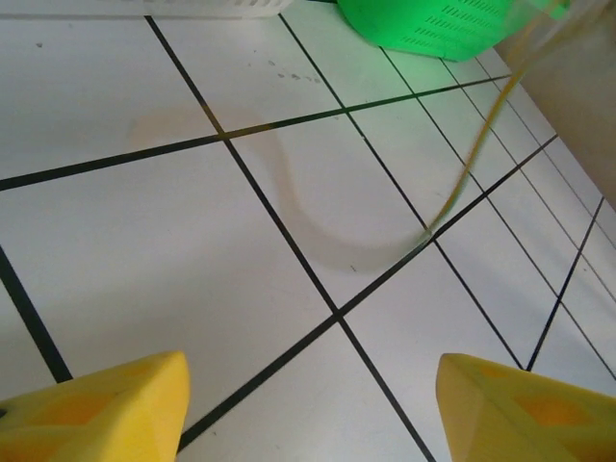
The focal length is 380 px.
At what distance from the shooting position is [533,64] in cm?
53.8

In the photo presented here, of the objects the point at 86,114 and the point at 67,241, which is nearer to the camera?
the point at 67,241

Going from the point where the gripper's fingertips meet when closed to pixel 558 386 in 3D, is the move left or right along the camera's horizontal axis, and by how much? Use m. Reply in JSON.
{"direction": "right", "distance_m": 0.047}

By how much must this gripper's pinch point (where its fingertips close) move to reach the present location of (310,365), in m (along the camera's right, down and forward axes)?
(0.000, 0.019, 0.060)

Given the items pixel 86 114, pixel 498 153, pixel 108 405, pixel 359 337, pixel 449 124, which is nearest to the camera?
pixel 108 405

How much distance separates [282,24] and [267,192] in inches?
5.51

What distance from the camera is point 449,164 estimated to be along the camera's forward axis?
11.71 inches

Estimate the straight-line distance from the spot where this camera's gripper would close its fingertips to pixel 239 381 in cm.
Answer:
5.3

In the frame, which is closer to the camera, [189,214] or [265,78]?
[189,214]

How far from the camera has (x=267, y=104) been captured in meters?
0.209

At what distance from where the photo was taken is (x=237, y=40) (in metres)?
0.219

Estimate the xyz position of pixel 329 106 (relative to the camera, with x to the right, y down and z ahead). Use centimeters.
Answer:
(1.5, -8.1, 24.2)

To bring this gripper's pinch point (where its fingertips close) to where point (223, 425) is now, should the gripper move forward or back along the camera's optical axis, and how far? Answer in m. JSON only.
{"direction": "forward", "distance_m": 0.033}

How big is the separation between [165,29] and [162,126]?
0.208 feet

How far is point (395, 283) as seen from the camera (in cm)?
20.2

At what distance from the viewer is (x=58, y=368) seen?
0.358ft

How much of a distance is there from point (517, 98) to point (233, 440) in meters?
0.511

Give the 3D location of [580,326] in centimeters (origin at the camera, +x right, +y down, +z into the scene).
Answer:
(21.7, 7.4, 29.7)

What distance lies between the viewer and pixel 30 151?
5.15 inches

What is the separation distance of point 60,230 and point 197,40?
12.9cm

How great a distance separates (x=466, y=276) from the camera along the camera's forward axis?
0.241m

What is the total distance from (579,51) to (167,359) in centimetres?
64.9

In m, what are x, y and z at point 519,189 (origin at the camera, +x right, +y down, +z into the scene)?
(0.198, -0.041, 0.351)

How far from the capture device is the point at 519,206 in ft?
1.098

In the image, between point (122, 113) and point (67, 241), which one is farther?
point (122, 113)

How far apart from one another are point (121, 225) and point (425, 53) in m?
0.322

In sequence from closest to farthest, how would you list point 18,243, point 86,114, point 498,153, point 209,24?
point 18,243
point 86,114
point 209,24
point 498,153
